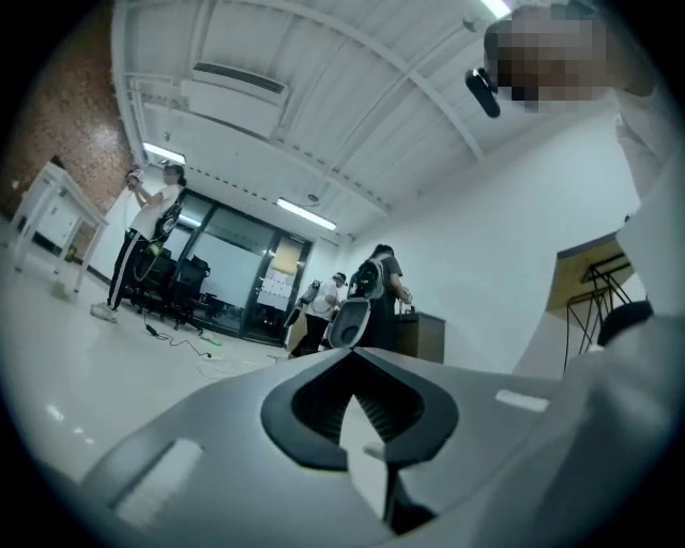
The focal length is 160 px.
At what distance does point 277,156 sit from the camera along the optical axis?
2.297 metres

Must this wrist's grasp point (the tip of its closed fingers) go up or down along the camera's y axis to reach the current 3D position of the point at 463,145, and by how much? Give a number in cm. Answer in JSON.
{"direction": "up", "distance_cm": 180.2}

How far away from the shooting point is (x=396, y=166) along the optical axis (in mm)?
2229

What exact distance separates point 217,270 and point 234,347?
70.48 inches

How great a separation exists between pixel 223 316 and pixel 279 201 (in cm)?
241.0

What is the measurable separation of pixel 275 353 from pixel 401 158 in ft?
11.568

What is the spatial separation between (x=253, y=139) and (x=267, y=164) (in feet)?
2.034

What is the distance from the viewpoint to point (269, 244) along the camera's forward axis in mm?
3480

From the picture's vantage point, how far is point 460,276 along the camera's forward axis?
1483mm

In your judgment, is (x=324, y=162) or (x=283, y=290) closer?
(x=324, y=162)

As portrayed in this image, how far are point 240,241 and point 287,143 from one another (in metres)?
2.223

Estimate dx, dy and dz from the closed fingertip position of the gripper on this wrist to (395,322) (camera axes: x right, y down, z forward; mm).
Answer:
(422, 411, 1255)

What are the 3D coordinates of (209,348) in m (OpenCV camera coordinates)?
(-1.452, 0.824, 1.300)

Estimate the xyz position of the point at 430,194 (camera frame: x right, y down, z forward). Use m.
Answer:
(1.323, -1.207, 2.252)

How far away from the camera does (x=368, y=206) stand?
2.801 m

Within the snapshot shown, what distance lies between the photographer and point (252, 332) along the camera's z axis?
2.804 m

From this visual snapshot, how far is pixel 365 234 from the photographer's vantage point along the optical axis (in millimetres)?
3497

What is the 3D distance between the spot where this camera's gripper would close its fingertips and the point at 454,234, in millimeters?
2091

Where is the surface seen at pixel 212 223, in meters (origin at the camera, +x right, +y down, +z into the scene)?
(-2.970, -1.047, 2.890)

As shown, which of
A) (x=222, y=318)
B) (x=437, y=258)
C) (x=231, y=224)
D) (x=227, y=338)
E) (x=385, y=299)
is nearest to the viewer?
(x=385, y=299)

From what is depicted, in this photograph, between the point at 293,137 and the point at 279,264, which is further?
the point at 279,264

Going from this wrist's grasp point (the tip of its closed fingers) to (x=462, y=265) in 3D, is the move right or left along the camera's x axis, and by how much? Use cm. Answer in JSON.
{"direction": "right", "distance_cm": 121.5}

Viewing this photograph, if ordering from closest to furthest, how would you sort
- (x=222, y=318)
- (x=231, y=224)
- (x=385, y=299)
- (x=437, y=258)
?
(x=385, y=299) < (x=437, y=258) < (x=222, y=318) < (x=231, y=224)

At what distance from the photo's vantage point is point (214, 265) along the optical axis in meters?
2.726

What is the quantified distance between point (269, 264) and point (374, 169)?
2.814 meters

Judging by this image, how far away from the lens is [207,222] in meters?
2.824

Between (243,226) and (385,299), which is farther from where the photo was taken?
(243,226)
